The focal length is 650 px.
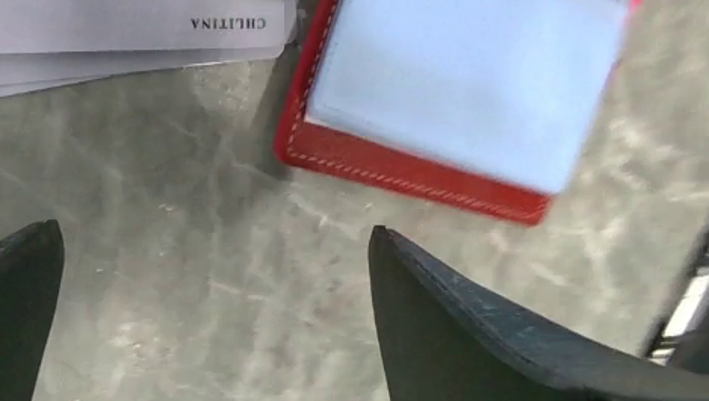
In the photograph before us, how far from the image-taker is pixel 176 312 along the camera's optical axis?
0.172m

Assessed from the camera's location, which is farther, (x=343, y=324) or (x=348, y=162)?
(x=343, y=324)

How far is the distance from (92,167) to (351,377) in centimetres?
10.9

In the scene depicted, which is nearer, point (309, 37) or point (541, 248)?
point (309, 37)

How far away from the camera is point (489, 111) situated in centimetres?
18.5

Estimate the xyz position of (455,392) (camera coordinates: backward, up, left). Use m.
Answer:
(-0.096, -0.027, -0.013)

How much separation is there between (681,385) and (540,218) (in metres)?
0.156

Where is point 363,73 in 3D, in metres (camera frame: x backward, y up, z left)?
(-0.161, 0.031, -0.002)

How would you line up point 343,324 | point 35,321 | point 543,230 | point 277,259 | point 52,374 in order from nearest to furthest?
point 35,321 < point 52,374 < point 277,259 < point 343,324 < point 543,230

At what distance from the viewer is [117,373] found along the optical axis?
6.67 inches

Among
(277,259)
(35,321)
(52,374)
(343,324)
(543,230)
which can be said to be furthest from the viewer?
(543,230)

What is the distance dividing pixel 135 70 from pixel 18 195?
40mm

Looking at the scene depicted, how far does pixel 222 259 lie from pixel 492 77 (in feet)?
0.285

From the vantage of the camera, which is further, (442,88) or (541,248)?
(541,248)

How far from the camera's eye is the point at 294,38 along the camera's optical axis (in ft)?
0.529

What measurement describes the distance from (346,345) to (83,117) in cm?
10.8

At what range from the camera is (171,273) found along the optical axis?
167 mm

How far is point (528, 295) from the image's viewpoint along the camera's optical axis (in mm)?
239

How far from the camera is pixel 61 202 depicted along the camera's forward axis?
0.479 feet

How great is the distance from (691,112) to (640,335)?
90 mm

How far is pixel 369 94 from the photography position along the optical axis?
0.164 metres

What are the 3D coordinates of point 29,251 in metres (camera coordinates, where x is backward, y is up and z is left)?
(-0.119, -0.010, 0.063)

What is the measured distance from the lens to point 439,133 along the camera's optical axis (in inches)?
7.02
